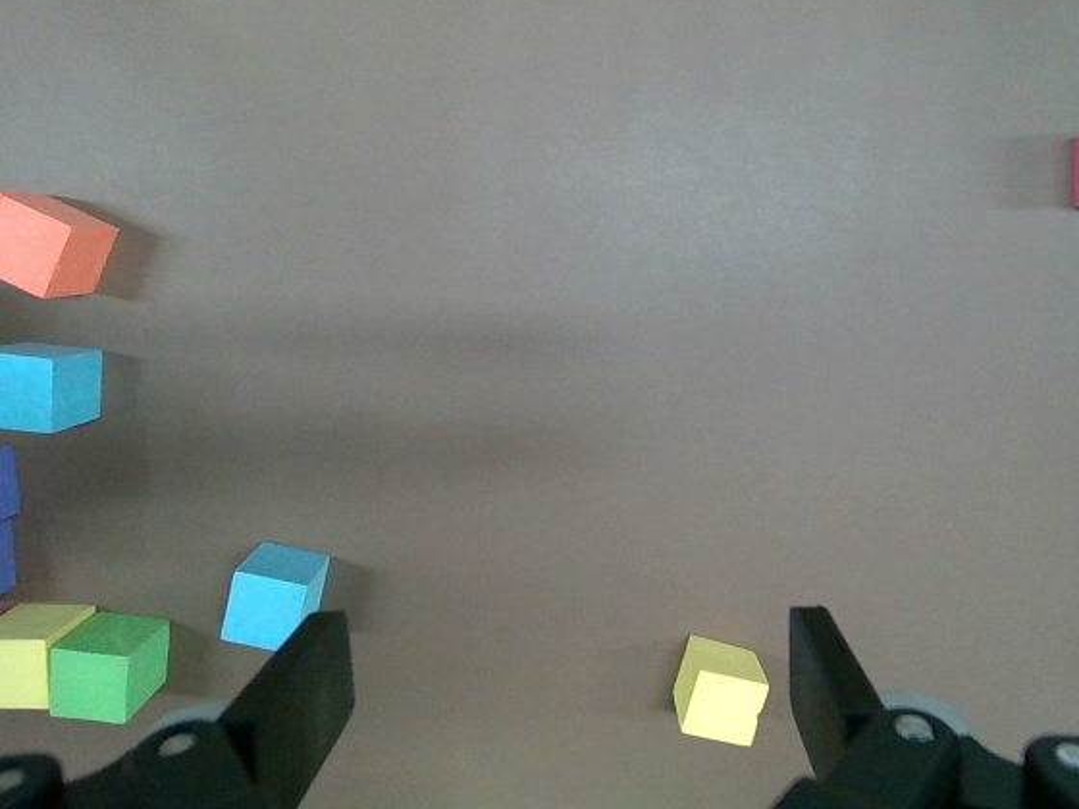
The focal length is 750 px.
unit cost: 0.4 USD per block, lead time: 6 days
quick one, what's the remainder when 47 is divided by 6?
The remainder is 5.
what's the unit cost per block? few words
0.4 USD per block
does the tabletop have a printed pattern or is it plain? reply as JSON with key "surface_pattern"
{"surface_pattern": "plain"}
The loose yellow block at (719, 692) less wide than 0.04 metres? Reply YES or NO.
NO
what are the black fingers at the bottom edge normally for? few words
Gripping and picking up objects
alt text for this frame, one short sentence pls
Colored blocks scattered on a plain gray surface, seen from a robot gripper's camera.
